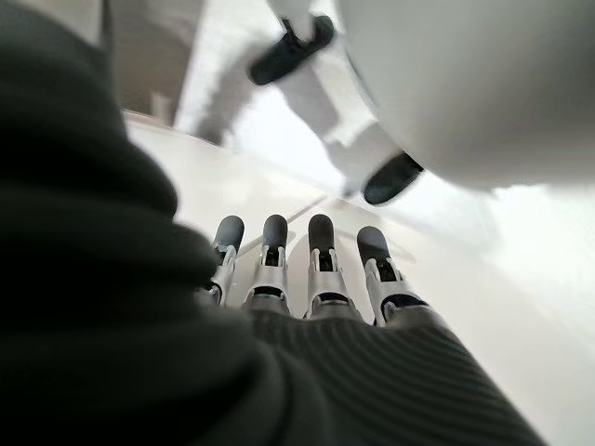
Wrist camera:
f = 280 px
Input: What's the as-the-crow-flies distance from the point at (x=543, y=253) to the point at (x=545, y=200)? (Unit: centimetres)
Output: Looks like 9.6 centimetres.
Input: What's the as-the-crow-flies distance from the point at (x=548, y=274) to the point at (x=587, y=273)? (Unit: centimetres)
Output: Looks like 6.1 centimetres.
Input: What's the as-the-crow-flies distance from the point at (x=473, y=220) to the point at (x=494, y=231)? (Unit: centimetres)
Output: Looks like 3.9 centimetres.
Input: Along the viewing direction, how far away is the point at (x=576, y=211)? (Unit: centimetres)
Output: It's roughly 47.5 centimetres from the lens.
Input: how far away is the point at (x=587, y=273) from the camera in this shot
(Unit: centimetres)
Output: Its depth is about 47.1 centimetres.
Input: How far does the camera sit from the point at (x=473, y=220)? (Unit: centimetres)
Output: The depth is 52.8 centimetres.
